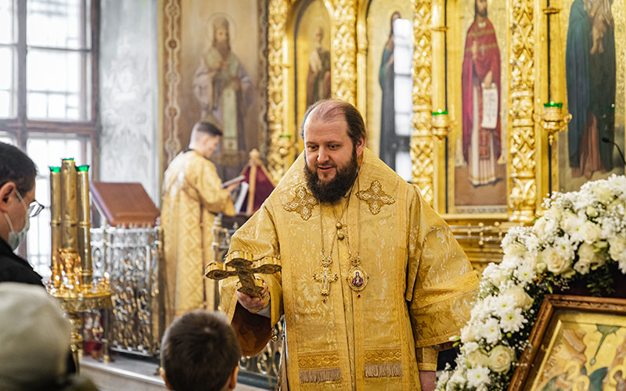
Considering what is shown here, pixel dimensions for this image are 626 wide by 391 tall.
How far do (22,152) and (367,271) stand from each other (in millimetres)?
1366

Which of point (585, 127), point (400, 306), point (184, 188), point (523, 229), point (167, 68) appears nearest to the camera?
point (523, 229)

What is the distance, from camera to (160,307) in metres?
8.60

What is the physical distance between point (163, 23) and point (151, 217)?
276 centimetres

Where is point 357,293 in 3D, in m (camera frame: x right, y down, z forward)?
(0.17, 0.38, 3.28)

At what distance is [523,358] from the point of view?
2.28 meters

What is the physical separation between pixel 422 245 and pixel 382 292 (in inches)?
9.6

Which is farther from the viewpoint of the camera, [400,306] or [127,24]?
[127,24]

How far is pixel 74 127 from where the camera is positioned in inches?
470

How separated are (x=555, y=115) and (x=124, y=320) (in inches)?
192

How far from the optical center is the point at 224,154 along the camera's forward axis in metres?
10.9

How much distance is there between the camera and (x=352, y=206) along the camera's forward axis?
134 inches

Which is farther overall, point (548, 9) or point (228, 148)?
point (228, 148)

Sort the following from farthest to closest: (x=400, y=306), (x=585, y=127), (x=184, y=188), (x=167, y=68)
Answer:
1. (x=167, y=68)
2. (x=184, y=188)
3. (x=585, y=127)
4. (x=400, y=306)

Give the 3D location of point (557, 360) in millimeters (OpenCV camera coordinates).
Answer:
(652, 439, 2236)

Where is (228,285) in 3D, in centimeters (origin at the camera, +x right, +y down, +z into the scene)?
(-33, 35, 326)

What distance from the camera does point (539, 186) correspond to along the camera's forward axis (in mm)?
7309

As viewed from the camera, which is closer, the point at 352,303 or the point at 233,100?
the point at 352,303

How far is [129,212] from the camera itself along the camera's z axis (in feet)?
30.4

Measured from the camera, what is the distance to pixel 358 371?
3238 mm

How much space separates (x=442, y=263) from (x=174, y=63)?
8.12 m

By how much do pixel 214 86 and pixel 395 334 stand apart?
26.4 ft

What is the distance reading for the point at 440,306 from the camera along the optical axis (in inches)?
125
